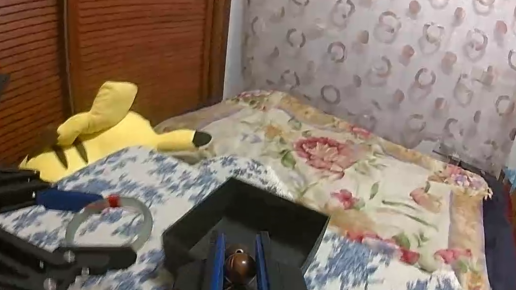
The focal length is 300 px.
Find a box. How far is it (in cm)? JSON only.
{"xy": [239, 209], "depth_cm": 36.7}
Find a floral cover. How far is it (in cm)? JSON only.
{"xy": [386, 194], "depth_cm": 95.0}
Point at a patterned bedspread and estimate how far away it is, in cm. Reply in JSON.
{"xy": [365, 276], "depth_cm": 30.5}
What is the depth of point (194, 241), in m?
0.323
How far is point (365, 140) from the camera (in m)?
1.275
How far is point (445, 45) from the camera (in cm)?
146.1
